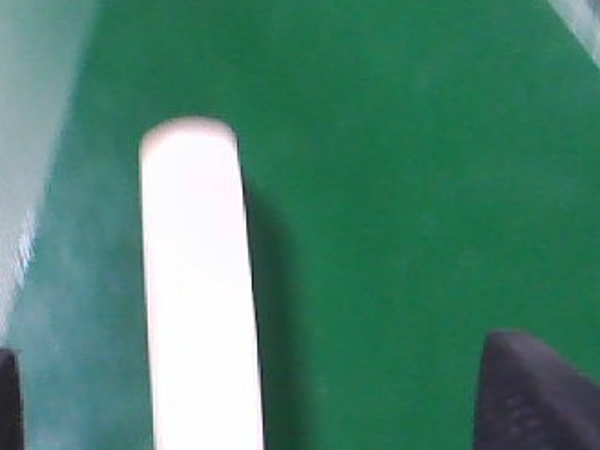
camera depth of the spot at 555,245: 40 centimetres
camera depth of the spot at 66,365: 36 centimetres
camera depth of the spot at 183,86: 41 centimetres
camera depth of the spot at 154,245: 33 centimetres
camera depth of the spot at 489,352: 17 centimetres
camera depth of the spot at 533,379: 11 centimetres
